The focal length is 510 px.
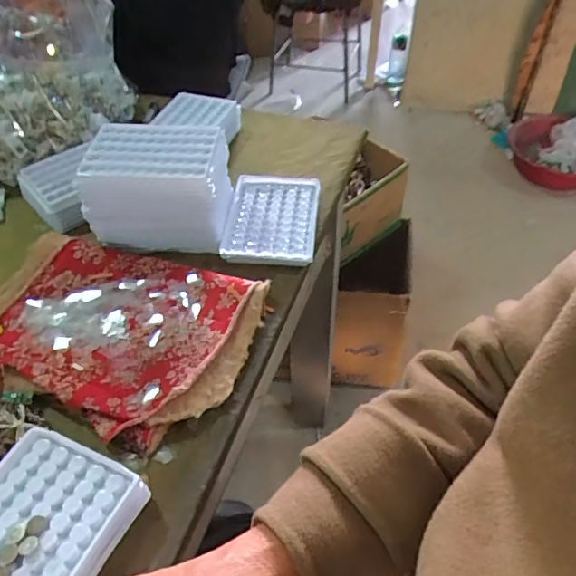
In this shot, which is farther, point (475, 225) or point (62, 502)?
point (475, 225)

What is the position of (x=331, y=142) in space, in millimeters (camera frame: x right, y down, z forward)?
(55, -186, 649)

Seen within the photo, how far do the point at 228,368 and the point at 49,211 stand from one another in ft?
0.917

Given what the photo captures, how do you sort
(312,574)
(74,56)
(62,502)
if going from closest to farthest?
(312,574), (62,502), (74,56)

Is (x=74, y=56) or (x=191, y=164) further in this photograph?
(x=74, y=56)

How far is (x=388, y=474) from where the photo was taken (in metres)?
0.282

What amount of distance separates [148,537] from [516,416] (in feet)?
0.825

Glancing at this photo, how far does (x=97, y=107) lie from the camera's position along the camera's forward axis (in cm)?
61.2

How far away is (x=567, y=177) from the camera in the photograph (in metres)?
1.583

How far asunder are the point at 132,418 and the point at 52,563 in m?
0.106

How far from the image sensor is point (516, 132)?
1.663 metres

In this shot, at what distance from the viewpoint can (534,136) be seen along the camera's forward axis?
1.683m

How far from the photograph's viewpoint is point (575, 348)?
217 millimetres

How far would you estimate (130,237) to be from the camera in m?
0.512

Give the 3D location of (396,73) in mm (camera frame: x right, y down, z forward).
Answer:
(453, -897, 2120)

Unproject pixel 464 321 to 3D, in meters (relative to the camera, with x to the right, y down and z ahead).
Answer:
(0.510, 0.096, 1.465)

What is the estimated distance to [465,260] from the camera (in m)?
1.499

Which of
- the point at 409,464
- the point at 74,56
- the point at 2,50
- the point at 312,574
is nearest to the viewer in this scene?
the point at 312,574

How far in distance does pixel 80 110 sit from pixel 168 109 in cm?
11.1

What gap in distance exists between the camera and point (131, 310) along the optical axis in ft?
1.494

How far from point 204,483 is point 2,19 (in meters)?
0.475

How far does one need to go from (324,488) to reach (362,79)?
196.3cm
